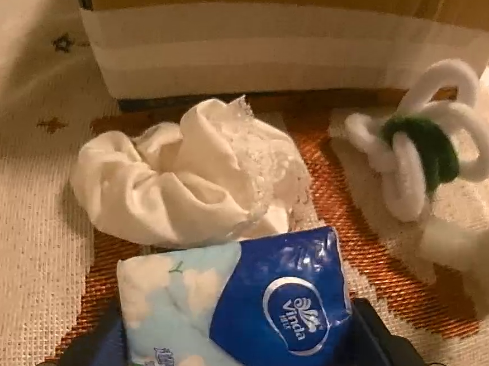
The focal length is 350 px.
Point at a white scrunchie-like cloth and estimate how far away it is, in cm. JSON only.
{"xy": [216, 177], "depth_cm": 10.4}
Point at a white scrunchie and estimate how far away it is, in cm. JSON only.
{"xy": [399, 167], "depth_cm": 13.0}
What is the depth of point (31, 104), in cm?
16.3
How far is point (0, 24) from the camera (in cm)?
20.1
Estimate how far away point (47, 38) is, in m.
0.19
